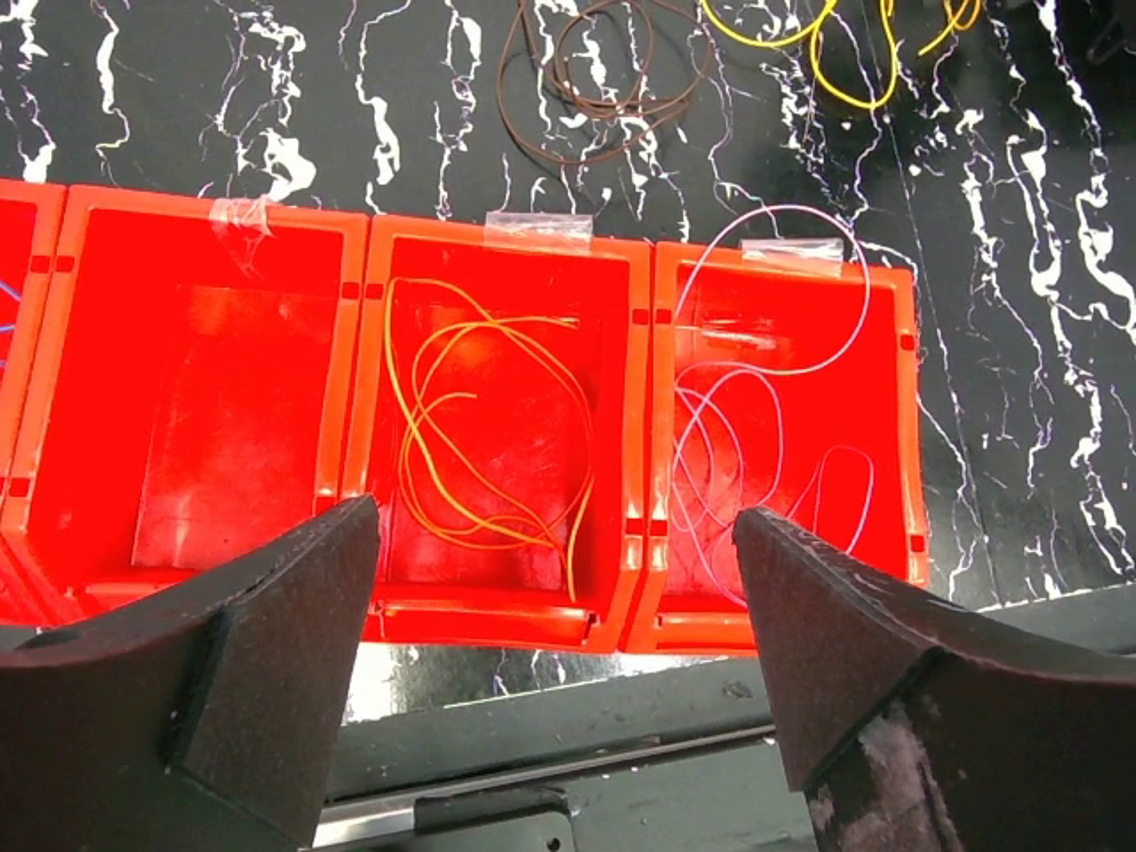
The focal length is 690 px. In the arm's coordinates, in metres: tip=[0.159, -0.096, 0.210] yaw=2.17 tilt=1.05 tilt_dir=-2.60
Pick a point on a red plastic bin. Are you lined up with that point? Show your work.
Red plastic bin: pixel (506, 444)
Spot straight below the gripper: (525, 543)
Error right in the picture ≈ -0.011 m
Error up in the picture ≈ 0.050 m
Picture right, in the arm's axes = (cos(yaw), sin(yaw)) = (cos(2.17), sin(2.17)) = (-0.564, 0.826)
Picture up, in the arm's axes = (-sin(yaw), cos(yaw)) = (-0.826, -0.564)
Move = error right × picture right + error up × picture up = -0.011 × (-0.564, 0.826) + 0.050 × (-0.826, -0.564) = (-0.035, -0.037) m
Target = tip + move = (0.159, -0.096) + (-0.035, -0.037) = (0.124, -0.133) m
Length of the move = √((-0.035)² + (-0.037)²) = 0.051 m
Lined up (within 0.02 m)? 0.051 ≥ 0.02, so no
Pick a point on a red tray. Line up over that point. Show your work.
Red tray: pixel (180, 442)
Spot straight below the gripper: (525, 543)
Error right in the picture ≈ -0.171 m
Error up in the picture ≈ 0.046 m
Picture right, in the arm's axes = (cos(yaw), sin(yaw)) = (cos(2.17), sin(2.17)) = (-0.564, 0.826)
Picture up, in the arm's axes = (-sin(yaw), cos(yaw)) = (-0.826, -0.564)
Move = error right × picture right + error up × picture up = -0.171 × (-0.564, 0.826) + 0.046 × (-0.826, -0.564) = (0.058, -0.167) m
Target = tip + move = (0.159, -0.096) + (0.058, -0.167) = (0.217, -0.263) m
Length of the move = √(0.058² + (-0.167)²) = 0.177 m
Lined up to begin with (within 0.02 m)? 0.177 ≥ 0.02, so no
